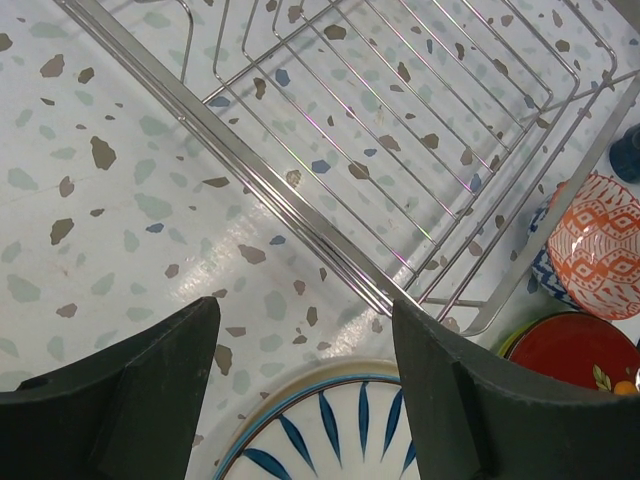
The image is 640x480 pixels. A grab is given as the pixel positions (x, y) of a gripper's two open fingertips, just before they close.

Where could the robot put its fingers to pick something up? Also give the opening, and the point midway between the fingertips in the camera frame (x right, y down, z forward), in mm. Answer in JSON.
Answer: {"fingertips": [[478, 235], [498, 256]], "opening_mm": 26, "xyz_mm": [142, 3, 340]}

